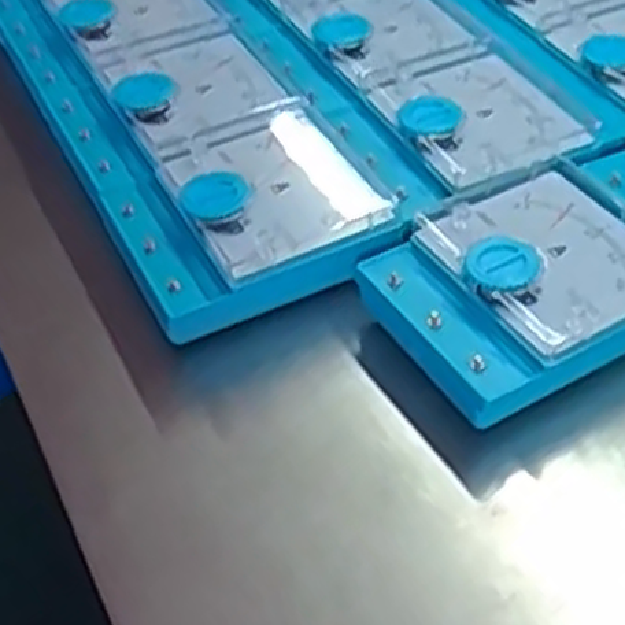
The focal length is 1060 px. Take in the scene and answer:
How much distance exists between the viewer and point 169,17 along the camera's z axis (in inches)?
24.43

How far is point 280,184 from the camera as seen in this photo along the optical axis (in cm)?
49.7

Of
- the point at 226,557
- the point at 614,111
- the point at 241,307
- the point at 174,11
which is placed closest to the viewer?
the point at 226,557

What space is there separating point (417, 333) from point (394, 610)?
11.4 centimetres

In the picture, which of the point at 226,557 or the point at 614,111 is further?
the point at 614,111

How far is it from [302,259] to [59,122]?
17.5cm

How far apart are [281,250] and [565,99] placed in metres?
0.183

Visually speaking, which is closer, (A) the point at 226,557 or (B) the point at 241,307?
(A) the point at 226,557

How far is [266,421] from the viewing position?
45.5 centimetres

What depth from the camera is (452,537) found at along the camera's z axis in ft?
1.310

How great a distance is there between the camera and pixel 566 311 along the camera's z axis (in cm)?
41.7

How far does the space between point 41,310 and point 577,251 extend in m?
0.260

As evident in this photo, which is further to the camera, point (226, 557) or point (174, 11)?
point (174, 11)

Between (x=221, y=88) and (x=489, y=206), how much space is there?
172 millimetres

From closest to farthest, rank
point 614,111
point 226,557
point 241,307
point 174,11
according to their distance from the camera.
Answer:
point 226,557, point 241,307, point 614,111, point 174,11

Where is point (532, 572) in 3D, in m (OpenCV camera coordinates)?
(0.080, 0.094, 0.380)

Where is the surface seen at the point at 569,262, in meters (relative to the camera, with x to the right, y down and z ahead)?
(0.109, -0.021, 0.442)

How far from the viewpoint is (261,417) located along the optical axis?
0.459 metres

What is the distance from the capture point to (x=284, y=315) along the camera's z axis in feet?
1.613

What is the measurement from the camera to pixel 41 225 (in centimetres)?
56.1

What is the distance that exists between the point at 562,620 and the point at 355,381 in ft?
0.461

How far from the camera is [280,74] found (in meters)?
0.577

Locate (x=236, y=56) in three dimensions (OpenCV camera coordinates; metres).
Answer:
(-0.041, -0.141, 0.586)
